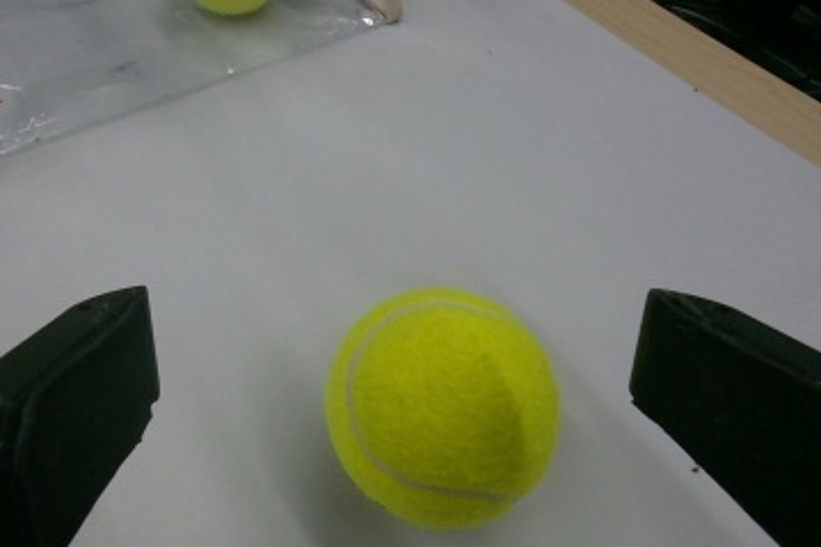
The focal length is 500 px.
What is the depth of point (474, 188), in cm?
23.7
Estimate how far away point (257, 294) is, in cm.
20.0
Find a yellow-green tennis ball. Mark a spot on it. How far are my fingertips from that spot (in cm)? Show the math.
Where the fingertips would meet: pixel (390, 302), depth ≈ 11.2 cm
Yellow-green tennis ball: pixel (442, 392), depth ≈ 11.7 cm
Ahead = object depth − fingertip depth = 11.7 − 11.2 = 0.5 cm
Right of the fingertips ≈ 1.3 cm
Down from the fingertips ≈ 2.1 cm
Straight-line distance = √(ahead² + right² + down²) = √(0.5² + 1.3² + 2.1²) = 2.5 cm
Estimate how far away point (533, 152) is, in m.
0.252
